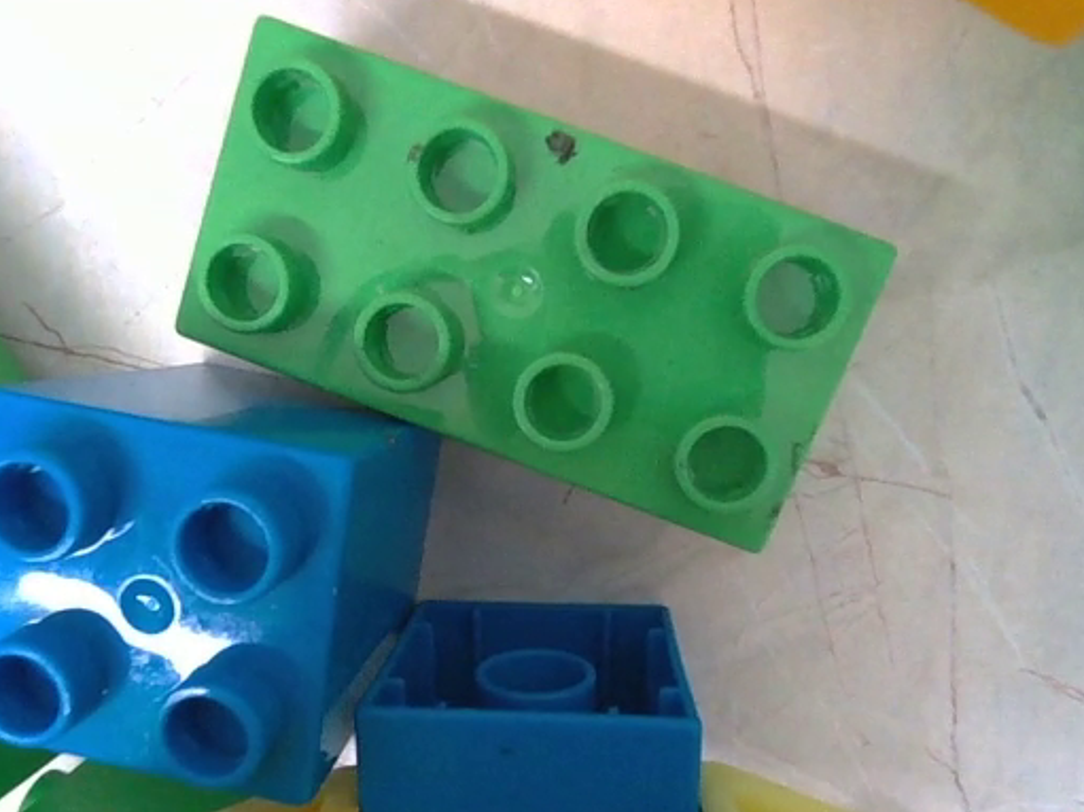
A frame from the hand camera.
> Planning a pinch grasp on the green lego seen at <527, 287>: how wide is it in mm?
Probably around 30 millimeters.
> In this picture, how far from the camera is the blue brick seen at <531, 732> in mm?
Its depth is about 73 millimeters.
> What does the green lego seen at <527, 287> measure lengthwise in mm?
Looks like 61 millimeters.
